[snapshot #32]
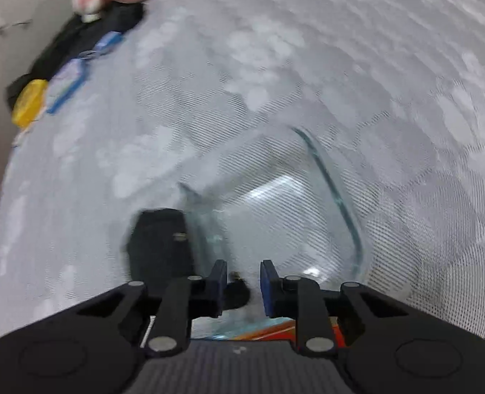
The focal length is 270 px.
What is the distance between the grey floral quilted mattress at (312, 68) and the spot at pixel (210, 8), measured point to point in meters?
Approximately 0.321 m.
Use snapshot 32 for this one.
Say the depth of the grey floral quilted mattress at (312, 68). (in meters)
Approximately 0.273 m.
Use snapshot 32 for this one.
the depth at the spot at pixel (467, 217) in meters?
Approximately 0.158 m.
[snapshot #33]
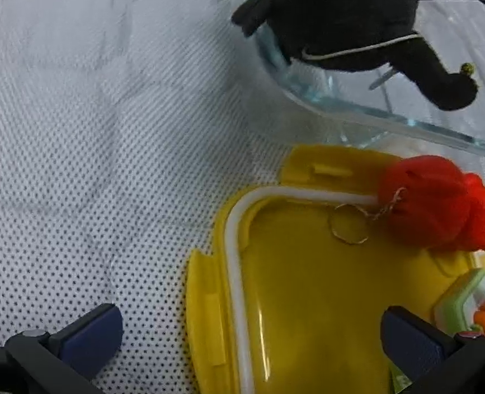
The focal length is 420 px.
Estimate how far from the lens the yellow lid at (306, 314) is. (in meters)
Approximately 0.184 m.
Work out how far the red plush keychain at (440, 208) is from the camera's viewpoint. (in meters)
Approximately 0.194 m.
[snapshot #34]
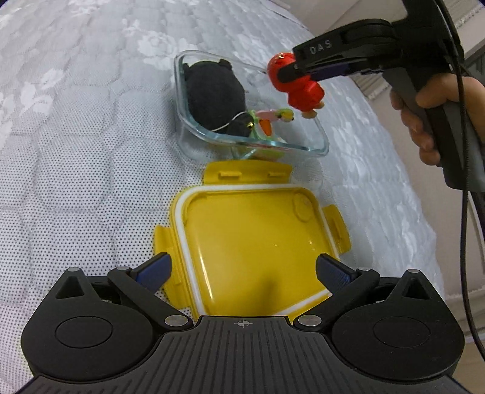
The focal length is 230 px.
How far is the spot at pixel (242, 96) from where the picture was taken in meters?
Approximately 0.214 m.
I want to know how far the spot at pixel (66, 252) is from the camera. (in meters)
Approximately 0.123 m.
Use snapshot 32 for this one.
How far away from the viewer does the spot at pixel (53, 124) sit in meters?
Approximately 0.510 m.
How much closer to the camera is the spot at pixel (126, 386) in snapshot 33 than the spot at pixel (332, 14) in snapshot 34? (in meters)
0.891 m.
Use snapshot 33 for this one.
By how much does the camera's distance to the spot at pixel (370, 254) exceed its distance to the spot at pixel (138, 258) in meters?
Approximately 0.049 m.
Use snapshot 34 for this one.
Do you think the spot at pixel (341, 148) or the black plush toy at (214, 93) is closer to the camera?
The black plush toy at (214, 93).
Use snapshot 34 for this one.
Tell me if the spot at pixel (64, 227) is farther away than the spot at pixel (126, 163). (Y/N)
N.
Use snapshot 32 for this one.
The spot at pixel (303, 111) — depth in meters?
Approximately 0.255 m.
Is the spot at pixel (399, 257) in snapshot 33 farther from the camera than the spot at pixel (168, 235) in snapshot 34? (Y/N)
Y.
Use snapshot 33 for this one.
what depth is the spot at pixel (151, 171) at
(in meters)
Approximately 0.180 m.
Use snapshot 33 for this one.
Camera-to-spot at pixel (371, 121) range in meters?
Approximately 0.193 m.
